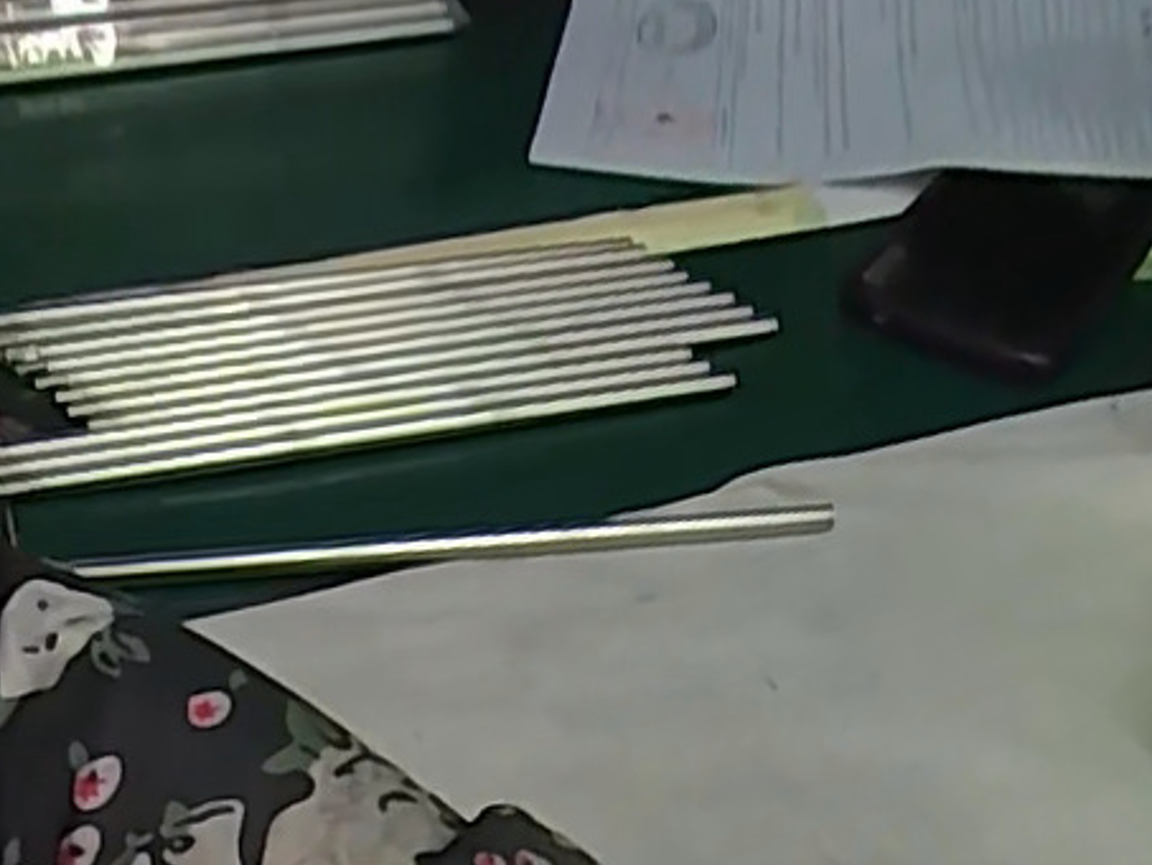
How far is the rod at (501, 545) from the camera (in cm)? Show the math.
Edge pixels: (83, 574), (833, 516)
Actual size ≈ 21.1 cm
Apparent size = √((833 - 83)² + (574 - 516)²) = 752 px
Focal length ≈ 1420 px
Depth = focal length · actual size / apparent size = 1420 · 21.1 / 752 = 39.8 cm
